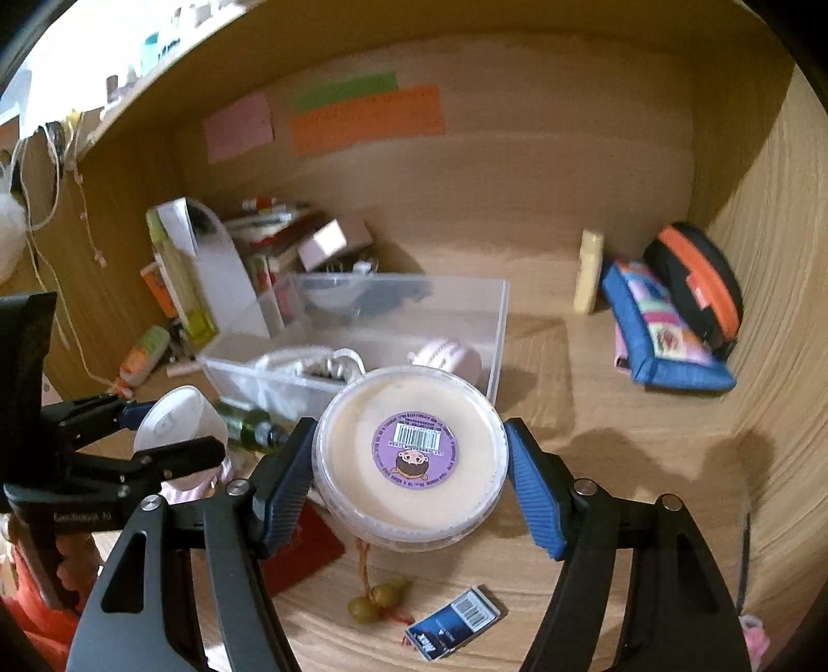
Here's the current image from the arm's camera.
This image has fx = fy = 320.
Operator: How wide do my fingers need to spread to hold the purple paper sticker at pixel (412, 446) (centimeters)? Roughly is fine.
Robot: 3 centimeters
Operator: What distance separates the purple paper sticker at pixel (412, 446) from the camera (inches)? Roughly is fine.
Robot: 4 inches
